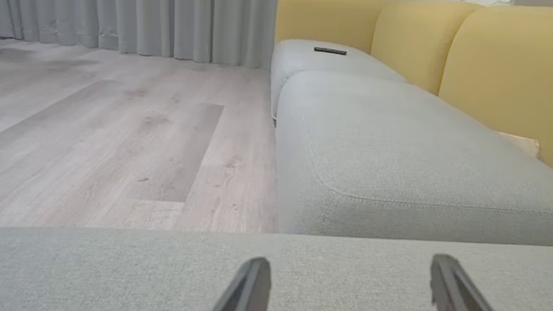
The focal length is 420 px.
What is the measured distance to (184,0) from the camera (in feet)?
11.760

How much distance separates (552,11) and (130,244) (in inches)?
48.05

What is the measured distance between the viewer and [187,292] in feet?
1.023

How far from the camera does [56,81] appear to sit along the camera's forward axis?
2544 millimetres

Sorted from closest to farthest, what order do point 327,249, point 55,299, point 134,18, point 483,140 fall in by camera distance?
point 55,299, point 327,249, point 483,140, point 134,18

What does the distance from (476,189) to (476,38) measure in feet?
3.030

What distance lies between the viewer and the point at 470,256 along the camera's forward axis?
1.310 ft

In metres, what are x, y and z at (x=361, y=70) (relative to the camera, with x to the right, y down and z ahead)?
(0.334, -0.327, 1.673)

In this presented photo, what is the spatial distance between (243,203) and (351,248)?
920mm

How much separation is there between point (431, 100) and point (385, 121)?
0.468m

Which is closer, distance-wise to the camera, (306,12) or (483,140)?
(483,140)

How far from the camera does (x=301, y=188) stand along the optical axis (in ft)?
2.326

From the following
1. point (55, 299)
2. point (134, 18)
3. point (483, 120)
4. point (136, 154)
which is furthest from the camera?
point (134, 18)

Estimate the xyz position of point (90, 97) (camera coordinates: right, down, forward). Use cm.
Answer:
(-90.3, -27.1, 229.6)

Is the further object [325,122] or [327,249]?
[325,122]

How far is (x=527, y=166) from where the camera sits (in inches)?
30.34

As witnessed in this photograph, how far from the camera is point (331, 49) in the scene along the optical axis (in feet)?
6.897

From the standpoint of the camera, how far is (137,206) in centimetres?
123.3

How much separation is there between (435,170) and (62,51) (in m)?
3.332

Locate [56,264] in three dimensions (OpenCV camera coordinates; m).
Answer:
(-0.175, 0.088, 0.351)

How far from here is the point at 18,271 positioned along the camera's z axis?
1.118 ft

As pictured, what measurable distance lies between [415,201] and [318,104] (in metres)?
0.498
